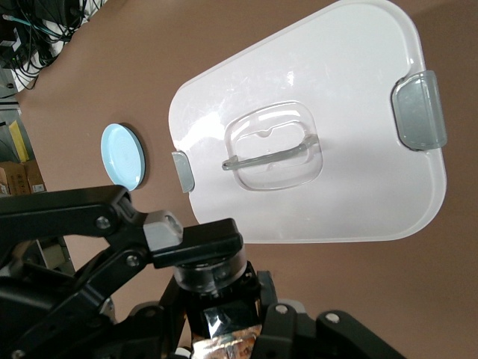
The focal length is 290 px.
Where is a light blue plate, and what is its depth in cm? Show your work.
Pixel: (122, 151)
Edges: (112, 124), (133, 188)
Size in the image = sqrt((133 - 112)^2 + (188 - 124)^2) = 67 px
Actual size: about 18.0 cm
Distance = focal length * actual size / size in the image = 290 * 18.0 / 67 = 77.9 cm
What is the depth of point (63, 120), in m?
0.964
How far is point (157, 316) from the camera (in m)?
0.113
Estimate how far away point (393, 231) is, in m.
0.283
